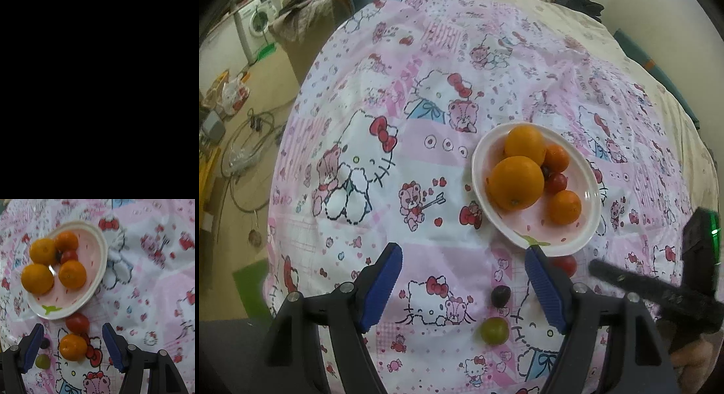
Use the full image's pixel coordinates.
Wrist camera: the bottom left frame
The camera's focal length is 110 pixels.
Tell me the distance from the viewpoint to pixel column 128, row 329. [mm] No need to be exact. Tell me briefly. Pixel column 128, row 329 sits about 143 mm away.
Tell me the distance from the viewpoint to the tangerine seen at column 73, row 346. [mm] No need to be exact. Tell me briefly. The tangerine seen at column 73, row 346 sits about 147 mm away.
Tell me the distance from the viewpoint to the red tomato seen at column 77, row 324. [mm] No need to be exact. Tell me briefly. The red tomato seen at column 77, row 324 sits about 156 mm away.
